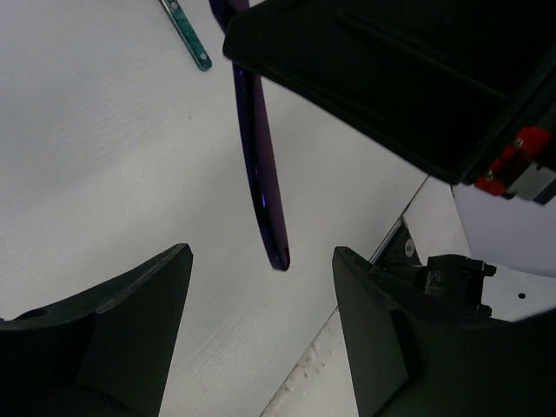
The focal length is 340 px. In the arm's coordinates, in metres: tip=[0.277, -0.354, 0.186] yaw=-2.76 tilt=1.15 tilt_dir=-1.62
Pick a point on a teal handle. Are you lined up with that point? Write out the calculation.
Teal handle: at (182, 29)
Going straight down, the gripper lands at: (262, 252)
Gap right in the picture ≈ 0.031 m (measured parallel to the ground, though from here the point appears left of the landing spot)
Gap up in the picture ≈ 0.190 m
Picture right, in the arm's axes = (cos(yaw), sin(yaw)) = (cos(-2.76), sin(-2.76)) = (-0.928, -0.372)
Picture up, in the arm's axes = (-sin(yaw), cos(yaw)) = (0.372, -0.928)
Move = gap right · picture right + gap up · picture up = 0.031 · (-0.928, -0.372) + 0.190 · (0.372, -0.928) = (0.042, -0.188) m
New position = tip + move = (0.277, -0.354) + (0.042, -0.188) = (0.319, -0.542) m
Distance to move = √(0.042² + (-0.188)²) = 0.193 m
Lined up (within 0.02 m)? 0.193 ≥ 0.02, so no
